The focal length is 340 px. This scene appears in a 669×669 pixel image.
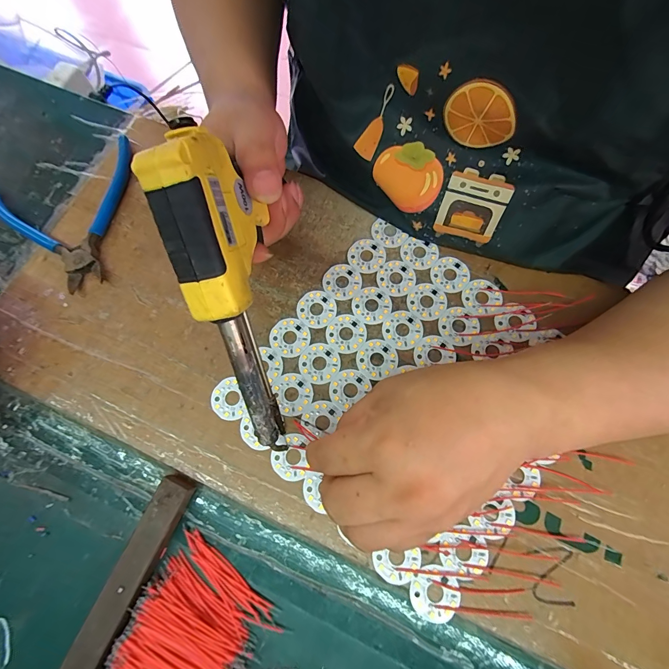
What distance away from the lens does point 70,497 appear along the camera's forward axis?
9.48 inches

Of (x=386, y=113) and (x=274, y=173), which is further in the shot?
(x=386, y=113)

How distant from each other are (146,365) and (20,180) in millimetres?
228

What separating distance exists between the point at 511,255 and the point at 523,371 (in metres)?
0.12

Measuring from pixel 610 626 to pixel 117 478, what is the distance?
1.105ft

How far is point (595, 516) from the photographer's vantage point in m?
0.23

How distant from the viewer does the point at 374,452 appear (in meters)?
0.16

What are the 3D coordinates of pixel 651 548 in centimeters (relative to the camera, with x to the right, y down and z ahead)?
(20.4, 13.8, 22.1)

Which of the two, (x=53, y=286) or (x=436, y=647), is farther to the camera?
(x=53, y=286)

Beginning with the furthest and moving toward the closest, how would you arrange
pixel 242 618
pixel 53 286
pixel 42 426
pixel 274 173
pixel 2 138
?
1. pixel 2 138
2. pixel 53 286
3. pixel 42 426
4. pixel 242 618
5. pixel 274 173

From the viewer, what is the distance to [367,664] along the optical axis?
21.1 cm

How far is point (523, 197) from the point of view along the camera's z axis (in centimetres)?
23.0

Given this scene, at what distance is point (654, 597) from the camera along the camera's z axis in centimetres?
21.3

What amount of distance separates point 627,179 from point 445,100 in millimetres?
116

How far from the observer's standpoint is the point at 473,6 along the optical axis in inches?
6.85

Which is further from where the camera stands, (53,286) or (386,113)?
(53,286)

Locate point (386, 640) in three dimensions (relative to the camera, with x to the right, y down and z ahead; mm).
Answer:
(32, 191, 213)

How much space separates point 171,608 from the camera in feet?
0.69

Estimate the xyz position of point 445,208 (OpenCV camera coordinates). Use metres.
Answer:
(0.081, -0.092, 0.250)

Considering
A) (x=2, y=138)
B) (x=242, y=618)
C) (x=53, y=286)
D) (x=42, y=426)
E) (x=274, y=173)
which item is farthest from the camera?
(x=2, y=138)

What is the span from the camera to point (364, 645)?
0.701 ft

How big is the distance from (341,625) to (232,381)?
17.4 cm

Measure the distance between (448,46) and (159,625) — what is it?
0.38 metres
